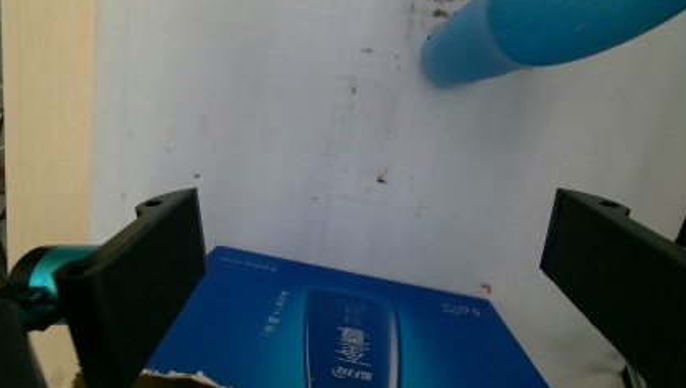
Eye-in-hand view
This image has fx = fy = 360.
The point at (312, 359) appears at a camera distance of 19.2 centimeters.
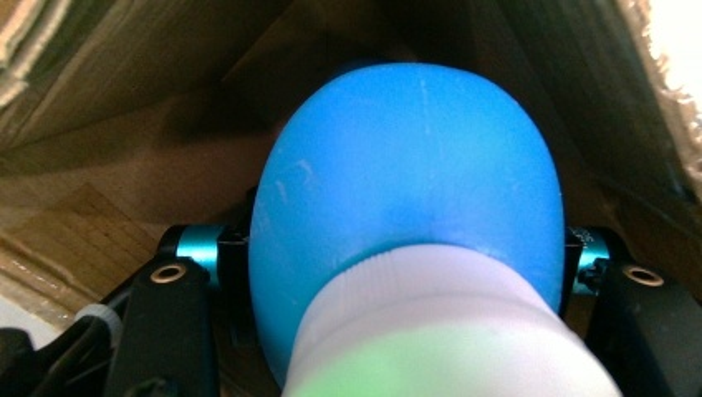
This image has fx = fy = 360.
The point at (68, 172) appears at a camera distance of 7.5 centimeters.
